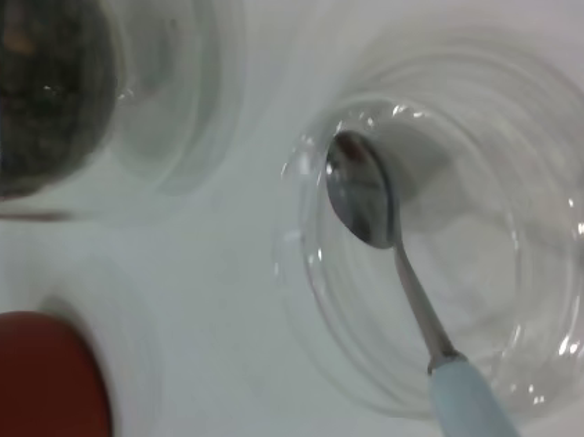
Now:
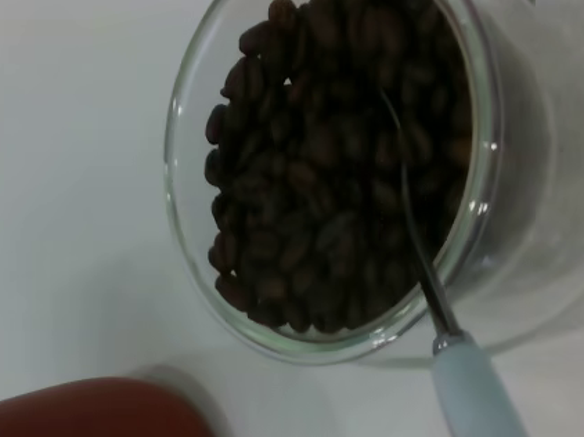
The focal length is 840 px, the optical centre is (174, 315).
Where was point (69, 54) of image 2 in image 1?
out of view
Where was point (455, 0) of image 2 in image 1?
out of view
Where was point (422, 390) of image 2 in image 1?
[175, 256]
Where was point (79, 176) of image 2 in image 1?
out of view
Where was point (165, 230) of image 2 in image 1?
hidden
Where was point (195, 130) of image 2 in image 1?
out of view
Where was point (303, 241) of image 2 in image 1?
out of view
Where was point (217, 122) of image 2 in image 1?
out of view
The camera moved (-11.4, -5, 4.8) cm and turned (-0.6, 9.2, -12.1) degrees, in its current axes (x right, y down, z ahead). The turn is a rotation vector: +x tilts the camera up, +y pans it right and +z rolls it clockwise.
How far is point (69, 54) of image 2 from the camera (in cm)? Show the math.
Same point in image 1: out of view, so can't triangulate
Depth ≈ 37.8 cm
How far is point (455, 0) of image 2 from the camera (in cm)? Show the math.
Same point in image 1: out of view, so can't triangulate
Depth ≈ 14.9 cm
